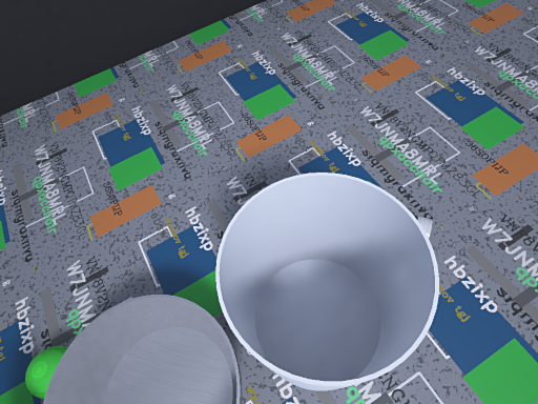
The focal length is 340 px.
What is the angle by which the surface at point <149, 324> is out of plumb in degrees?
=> 20°
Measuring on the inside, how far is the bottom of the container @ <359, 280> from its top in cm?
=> 15 cm
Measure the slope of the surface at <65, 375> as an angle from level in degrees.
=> 84°
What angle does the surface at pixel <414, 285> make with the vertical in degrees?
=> 0°
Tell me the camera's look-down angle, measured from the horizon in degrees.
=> 60°
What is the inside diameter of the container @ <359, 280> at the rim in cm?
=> 12 cm
